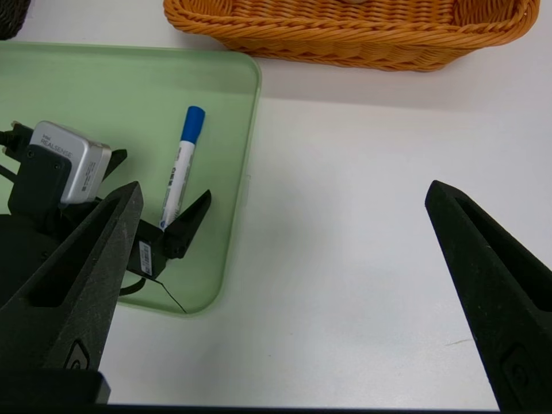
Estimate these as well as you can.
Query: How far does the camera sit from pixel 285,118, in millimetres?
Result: 377 mm
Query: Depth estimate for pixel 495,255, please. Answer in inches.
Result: 3.4 in
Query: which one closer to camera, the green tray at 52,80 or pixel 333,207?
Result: Pixel 333,207
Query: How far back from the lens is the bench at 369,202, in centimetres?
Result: 34.7 cm
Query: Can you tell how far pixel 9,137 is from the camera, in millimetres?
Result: 227 mm
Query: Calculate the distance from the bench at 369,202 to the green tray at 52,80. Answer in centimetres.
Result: 37.7 cm
